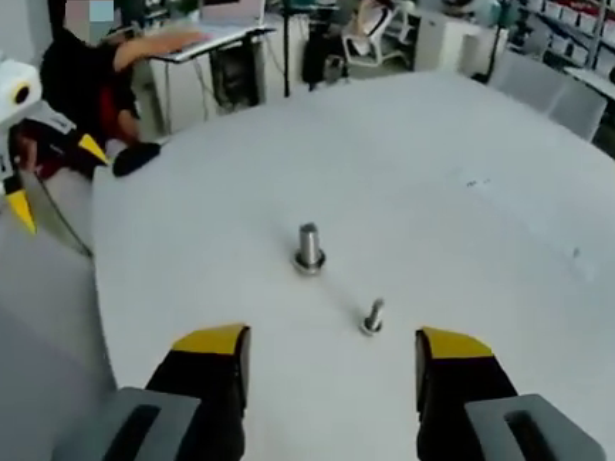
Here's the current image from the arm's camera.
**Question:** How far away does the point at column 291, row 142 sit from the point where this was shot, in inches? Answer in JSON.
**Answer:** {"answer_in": 21.9}

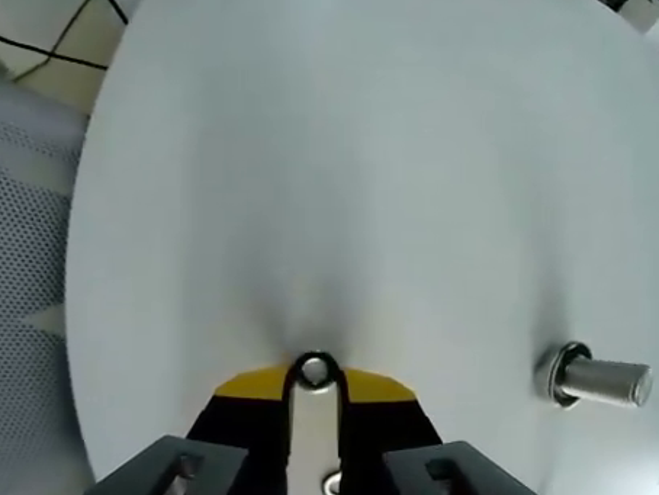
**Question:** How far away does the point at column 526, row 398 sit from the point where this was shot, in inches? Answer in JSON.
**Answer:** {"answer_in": 4.9}

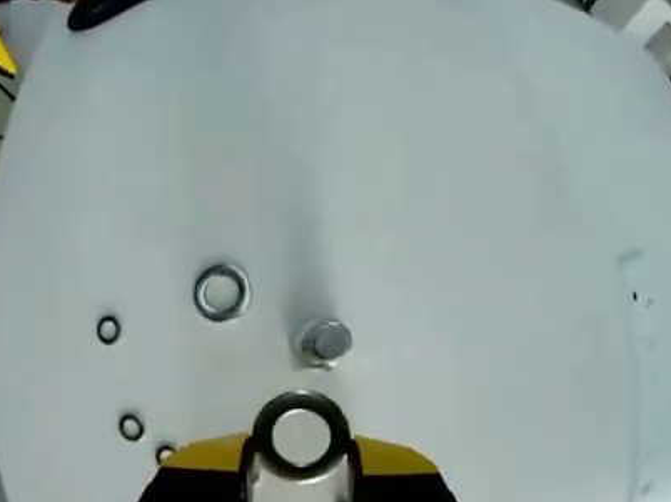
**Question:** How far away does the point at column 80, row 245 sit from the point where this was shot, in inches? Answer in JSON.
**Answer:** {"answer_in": 7.9}

